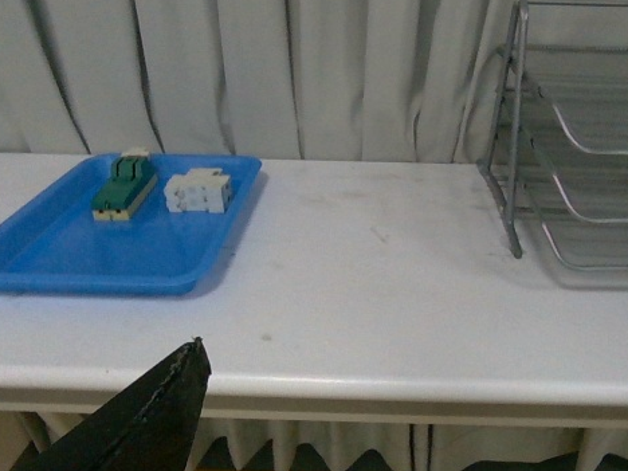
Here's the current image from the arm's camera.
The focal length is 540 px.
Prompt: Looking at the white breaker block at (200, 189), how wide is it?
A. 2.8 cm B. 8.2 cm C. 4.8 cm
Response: B. 8.2 cm

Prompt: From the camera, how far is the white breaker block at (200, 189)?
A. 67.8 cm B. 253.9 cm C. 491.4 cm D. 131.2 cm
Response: A. 67.8 cm

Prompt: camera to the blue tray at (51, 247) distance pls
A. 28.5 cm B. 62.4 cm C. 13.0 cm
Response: B. 62.4 cm

